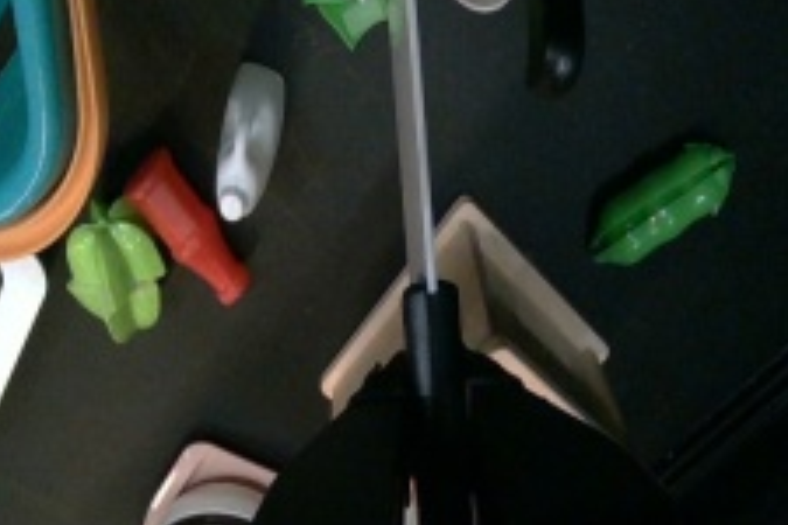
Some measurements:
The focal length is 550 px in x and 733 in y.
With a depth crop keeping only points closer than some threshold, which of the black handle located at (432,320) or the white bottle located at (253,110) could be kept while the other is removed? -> The black handle
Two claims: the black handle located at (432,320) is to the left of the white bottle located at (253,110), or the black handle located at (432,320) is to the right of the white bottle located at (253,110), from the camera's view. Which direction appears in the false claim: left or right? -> Left
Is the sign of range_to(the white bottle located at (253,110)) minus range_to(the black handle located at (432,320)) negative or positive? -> Positive
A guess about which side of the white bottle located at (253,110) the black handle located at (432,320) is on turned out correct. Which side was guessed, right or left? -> Right
